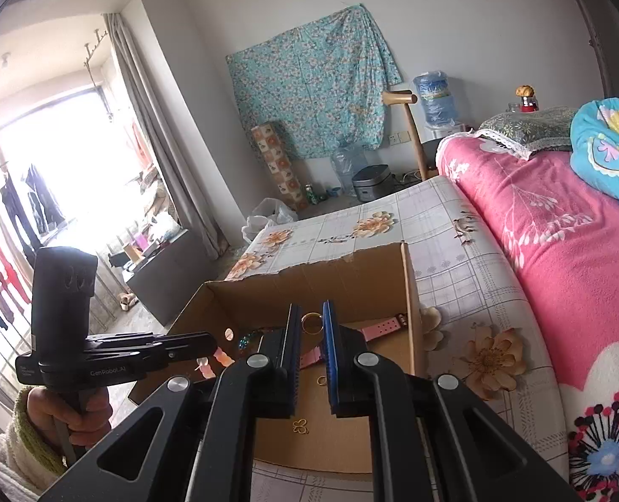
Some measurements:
**Where in the image can you see the pink watch?**
(x=383, y=328)

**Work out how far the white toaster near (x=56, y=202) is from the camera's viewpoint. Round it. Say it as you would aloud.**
can't see any white toaster

**Is there an open cardboard box in view? Return a boolean.**
true

**Is pixel (x=496, y=91) nearer to the point the photo was taken from than pixel (x=253, y=375)? Return a boolean.**
false

**What's the distance to pixel (x=308, y=435) from the camera position? Round it. Say it as you would aloud.**
twenty-three centimetres

